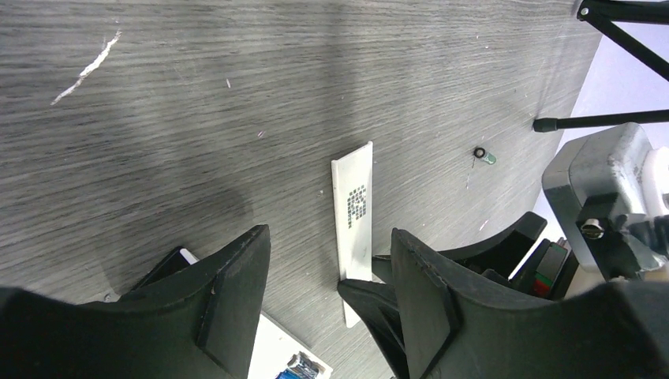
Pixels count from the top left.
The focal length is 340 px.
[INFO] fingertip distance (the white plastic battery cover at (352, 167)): 5 centimetres
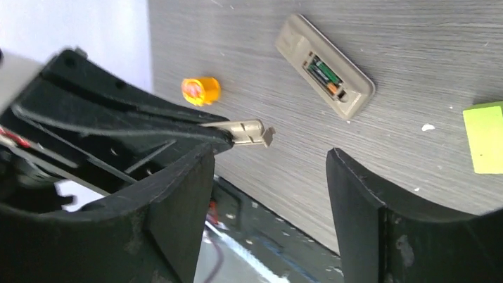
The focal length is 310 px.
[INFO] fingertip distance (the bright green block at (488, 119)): 17 centimetres
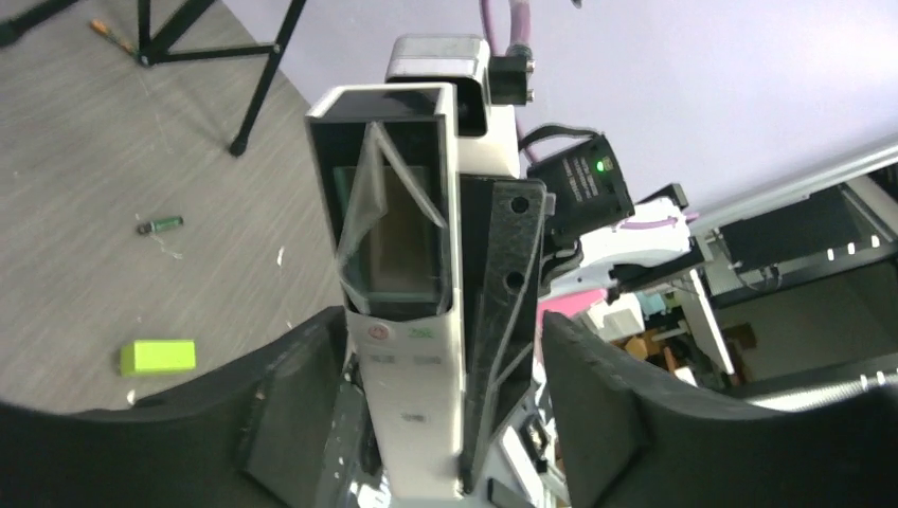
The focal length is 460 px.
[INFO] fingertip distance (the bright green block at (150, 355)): 35 centimetres
